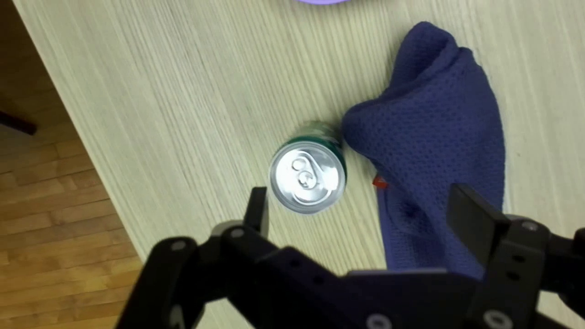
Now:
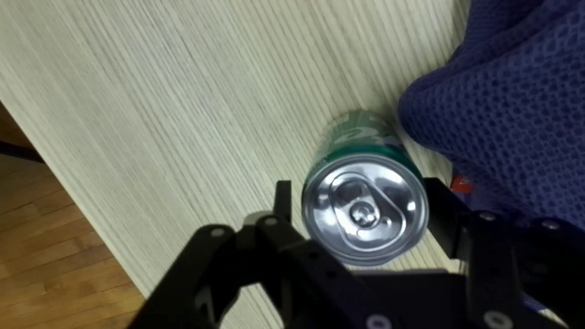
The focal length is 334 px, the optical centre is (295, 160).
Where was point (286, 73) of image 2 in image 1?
[270, 87]
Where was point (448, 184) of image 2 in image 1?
[371, 181]
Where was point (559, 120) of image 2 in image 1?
[430, 142]
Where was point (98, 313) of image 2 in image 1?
[58, 290]
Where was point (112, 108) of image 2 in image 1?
[136, 93]
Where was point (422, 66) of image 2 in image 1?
[363, 96]
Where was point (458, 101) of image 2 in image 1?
[373, 122]
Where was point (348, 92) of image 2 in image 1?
[312, 107]
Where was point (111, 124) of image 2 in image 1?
[133, 104]
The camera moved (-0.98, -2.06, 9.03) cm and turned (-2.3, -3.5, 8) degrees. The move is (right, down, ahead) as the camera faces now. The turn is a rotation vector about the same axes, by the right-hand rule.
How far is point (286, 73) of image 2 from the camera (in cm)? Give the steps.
Same point in image 1: (270, 87)
Lens distortion: small
Without the rotation = (270, 87) rotated by (2.3, 3.5, -8) degrees = (279, 76)
Disparity in x = 279 - 286 = -7 px, too small to triangulate
Depth ≈ 23.2 cm
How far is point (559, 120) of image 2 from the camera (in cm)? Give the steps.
Same point in image 1: (430, 142)
Lens distortion: small
Without the rotation = (430, 142) rotated by (2.3, 3.5, -8) degrees = (450, 107)
Disparity in x = 450 - 559 = -109 px
Pixels from centre = 450 - 295 = 155 px
Depth = (focal length · move right - pixels from centre · move ahead) / disparity = (334 · (-0.98) - 155 · 9.03) / (-109) = (-327.32 - 1399.65) / (-109) = -1726.97 / (-109) = 15.8 cm
